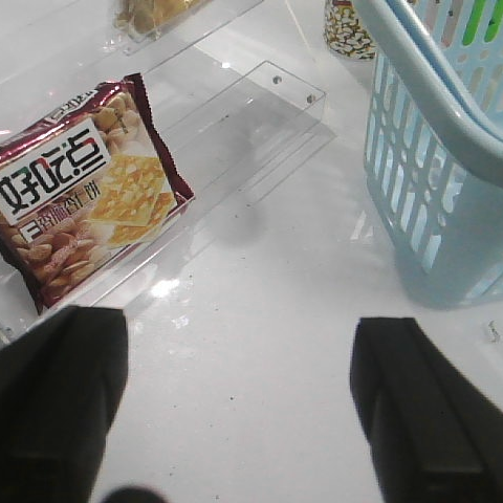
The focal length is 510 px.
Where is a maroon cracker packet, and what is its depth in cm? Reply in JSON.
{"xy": [83, 188], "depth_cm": 35.1}
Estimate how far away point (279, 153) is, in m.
0.49
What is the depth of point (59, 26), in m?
0.62
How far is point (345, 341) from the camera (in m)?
0.38
